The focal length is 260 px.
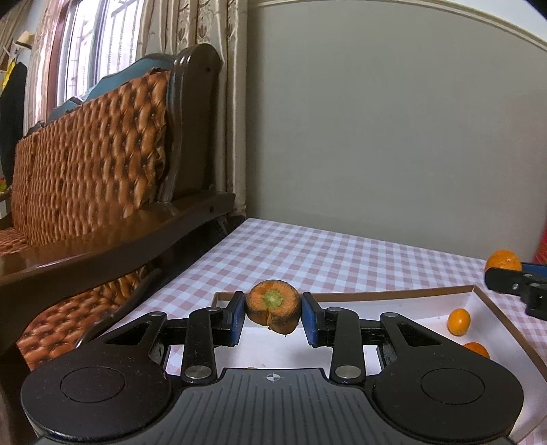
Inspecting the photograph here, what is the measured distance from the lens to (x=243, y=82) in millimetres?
490

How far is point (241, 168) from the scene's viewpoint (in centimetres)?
56.5

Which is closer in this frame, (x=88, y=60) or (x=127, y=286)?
(x=127, y=286)

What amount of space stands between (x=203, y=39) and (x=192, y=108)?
207mm

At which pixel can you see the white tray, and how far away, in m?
(403, 293), 0.258 m

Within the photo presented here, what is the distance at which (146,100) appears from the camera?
428mm

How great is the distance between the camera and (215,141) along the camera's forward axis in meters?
0.533

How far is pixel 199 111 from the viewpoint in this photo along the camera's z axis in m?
0.457

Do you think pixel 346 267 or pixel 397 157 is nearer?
pixel 346 267

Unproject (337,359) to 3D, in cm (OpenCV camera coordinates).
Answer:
(1.9, 3.6, 6.8)

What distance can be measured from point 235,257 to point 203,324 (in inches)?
13.03

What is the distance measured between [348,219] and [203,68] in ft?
1.490

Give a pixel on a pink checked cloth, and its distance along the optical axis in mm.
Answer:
[325, 253], 437 mm

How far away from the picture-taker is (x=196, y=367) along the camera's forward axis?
0.207 feet

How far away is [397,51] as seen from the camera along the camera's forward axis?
376 mm

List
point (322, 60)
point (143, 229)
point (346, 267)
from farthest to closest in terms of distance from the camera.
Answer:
1. point (322, 60)
2. point (346, 267)
3. point (143, 229)

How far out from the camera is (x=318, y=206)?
57.1 cm

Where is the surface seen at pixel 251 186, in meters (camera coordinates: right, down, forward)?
(-0.055, -0.122, 0.618)

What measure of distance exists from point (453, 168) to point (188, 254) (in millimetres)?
563
